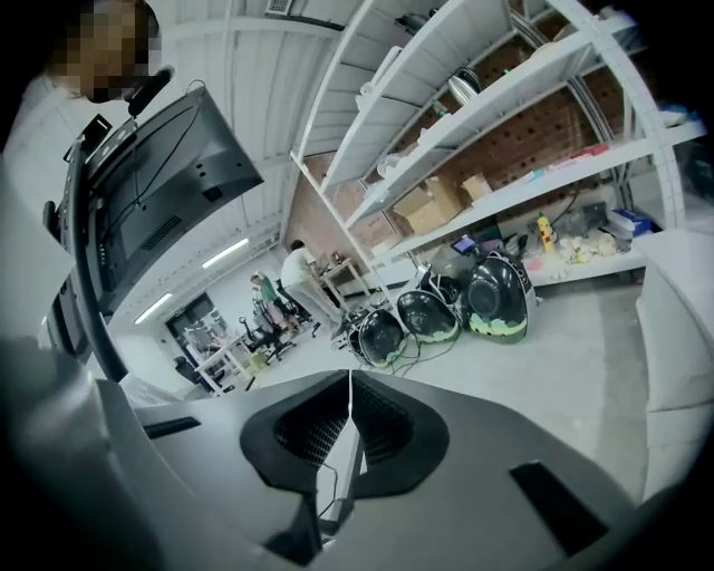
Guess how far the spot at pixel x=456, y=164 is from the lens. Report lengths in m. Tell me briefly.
The spot at pixel x=456, y=164 sits about 1.06 m away.

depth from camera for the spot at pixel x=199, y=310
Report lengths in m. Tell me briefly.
Somewhere near 4.32 m.

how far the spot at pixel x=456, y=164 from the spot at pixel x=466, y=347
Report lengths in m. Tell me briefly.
Close to 1.37 m.

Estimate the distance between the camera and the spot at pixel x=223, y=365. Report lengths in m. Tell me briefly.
Depth: 2.80 m.

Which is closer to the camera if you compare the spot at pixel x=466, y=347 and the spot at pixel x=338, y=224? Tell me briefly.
Pretty sure it's the spot at pixel x=466, y=347.

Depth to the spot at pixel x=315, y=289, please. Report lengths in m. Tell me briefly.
The depth is 2.12 m.

